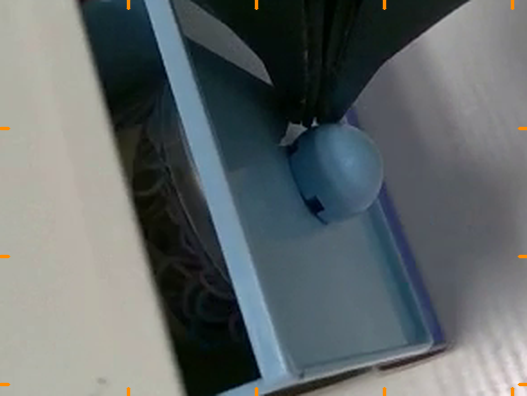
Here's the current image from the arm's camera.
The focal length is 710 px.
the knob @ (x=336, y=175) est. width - 1.8cm.
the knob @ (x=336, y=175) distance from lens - 14.0cm.
